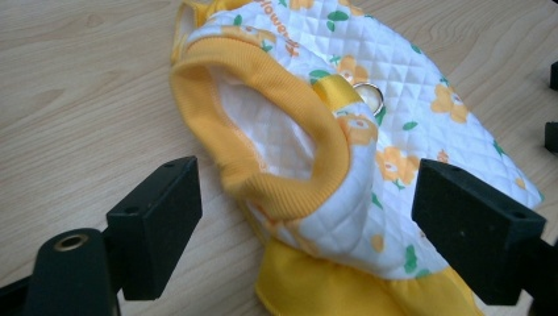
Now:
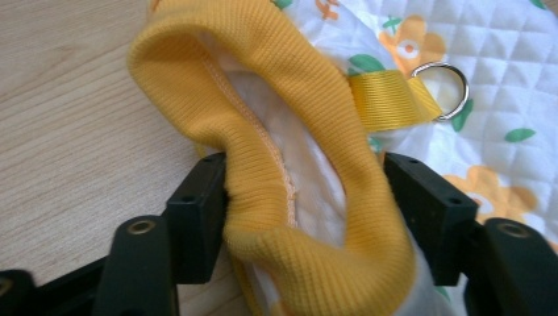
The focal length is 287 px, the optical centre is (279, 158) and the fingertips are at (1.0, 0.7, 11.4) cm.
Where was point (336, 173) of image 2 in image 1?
[310, 137]
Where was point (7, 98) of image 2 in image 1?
[75, 104]
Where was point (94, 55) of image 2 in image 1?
[134, 77]
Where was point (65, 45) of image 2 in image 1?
[113, 70]
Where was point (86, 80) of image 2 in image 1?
[129, 93]
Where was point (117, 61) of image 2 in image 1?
[150, 80]
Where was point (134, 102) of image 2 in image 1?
[164, 107]
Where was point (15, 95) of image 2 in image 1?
[81, 102]
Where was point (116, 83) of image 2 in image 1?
[150, 95]
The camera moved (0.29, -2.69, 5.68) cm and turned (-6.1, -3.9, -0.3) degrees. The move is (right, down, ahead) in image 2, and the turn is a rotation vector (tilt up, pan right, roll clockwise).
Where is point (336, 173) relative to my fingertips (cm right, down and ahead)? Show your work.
In image 1: (310, 137)
Lens distortion: small
With the camera's turn undone = (310, 137) rotated by (6.1, 3.9, 0.3) degrees = (331, 106)
Shift in y = 106 - 173 = -67 px
Pixels from centre = 106 - 158 = -52 px
Depth = (focal length * move down - pixels from centre * move ahead) / shift = (287 * (-2.69) - (-52) * 5.68) / (-67) = (-772.03 - (-295.36)) / (-67) = -476.67 / (-67) = 7.1 cm
Right of the camera = (x - centre x) * depth / focal length = (336 - 279) * 7.1 / 287 = 1.4 cm
Down from the camera = (y - centre y) * depth / focal length = (173 - 158) * 7.1 / 287 = 0.4 cm
Offset = (right, down, depth) - fingertips = (1.4, 0.4, 7.1) - (1.0, 0.7, 11.4) = (0.4, -0.3, -4.3) cm
Between the fingers? maybe
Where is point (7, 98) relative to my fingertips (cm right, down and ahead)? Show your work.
In image 1: (75, 104)
Lens distortion: small
With the camera's turn undone = (75, 104) rotated by (6.1, 3.9, 0.3) degrees = (99, 74)
Shift in x = 99 - 7 = 92 px
Pixels from centre = 99 - 279 = -180 px
Depth = (focal length * move right - pixels from centre * move ahead) / shift = (287 * 0.29 - (-180) * 5.68) / 92 = (83.23 - (-1022.4)) / 92 = 1105.63 / 92 = 12.0 cm
Right of the camera = (x - centre x) * depth / focal length = (7 - 279) * 12.0 / 287 = -11.4 cm
Down from the camera = (y - centre y) * depth / focal length = (98 - 158) * 12.0 / 287 = -2.5 cm
Offset = (right, down, depth) - fingertips = (-11.4, -2.5, 12.0) - (1.0, 0.7, 11.4) = (-12.4, -3.2, 0.6) cm
Between the fingers? no
